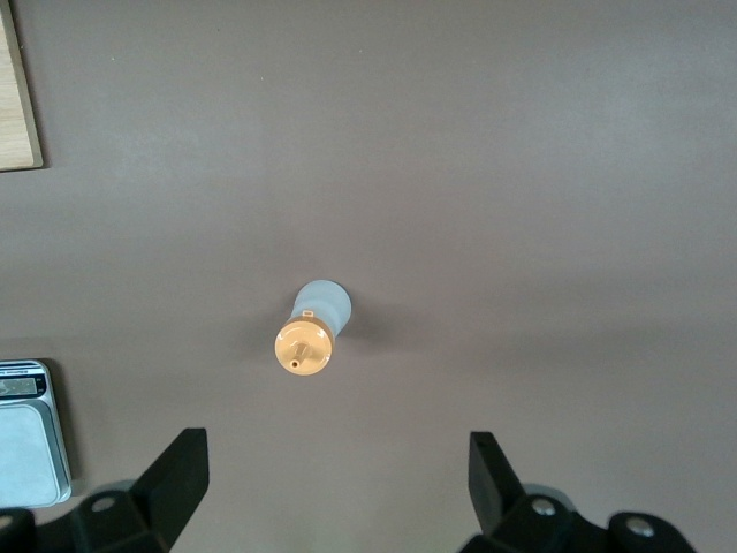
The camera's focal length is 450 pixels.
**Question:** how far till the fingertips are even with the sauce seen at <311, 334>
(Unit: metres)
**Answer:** 0.245 metres

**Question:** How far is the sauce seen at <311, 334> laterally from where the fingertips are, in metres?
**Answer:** left: 0.042 metres

